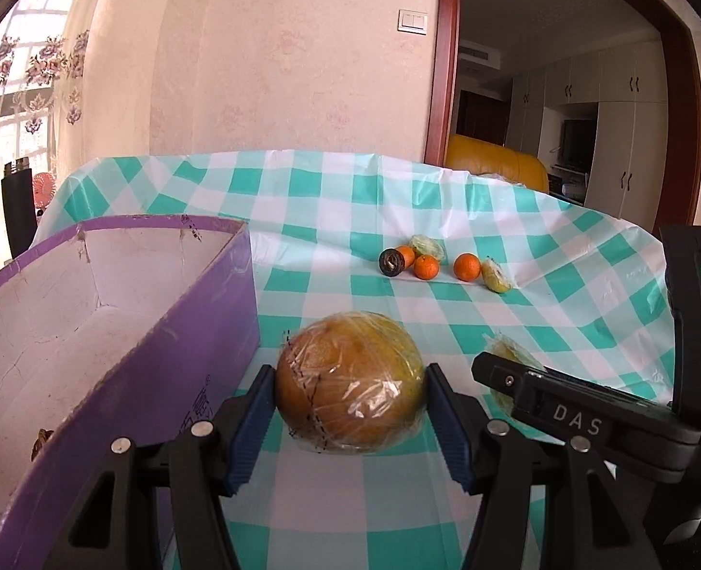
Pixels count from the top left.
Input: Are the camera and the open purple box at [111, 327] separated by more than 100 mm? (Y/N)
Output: Y
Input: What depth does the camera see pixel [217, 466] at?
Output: 59 mm
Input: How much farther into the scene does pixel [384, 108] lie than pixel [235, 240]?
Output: 590 mm
